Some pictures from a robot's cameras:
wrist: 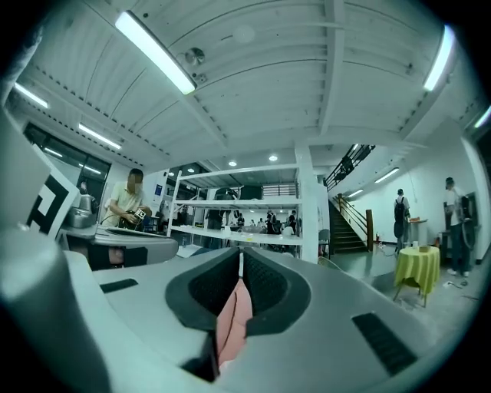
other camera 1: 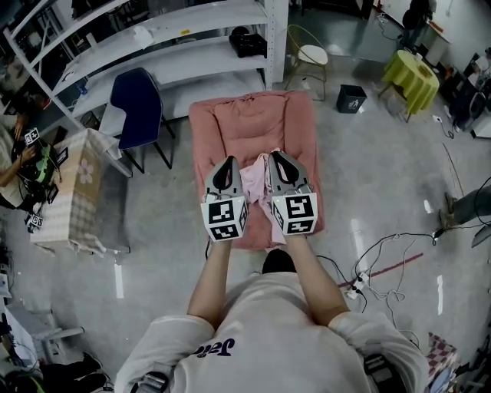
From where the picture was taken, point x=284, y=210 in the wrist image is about 5.8 ft away.
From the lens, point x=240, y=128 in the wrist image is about 6.7 ft away.
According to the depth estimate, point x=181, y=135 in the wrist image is 7.2 ft from the camera.
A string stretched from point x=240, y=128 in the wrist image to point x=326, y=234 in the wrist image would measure 10.1 ft.
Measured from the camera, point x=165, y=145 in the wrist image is 8.2 ft away.
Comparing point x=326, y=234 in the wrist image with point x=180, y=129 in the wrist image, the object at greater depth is point x=326, y=234 in the wrist image.
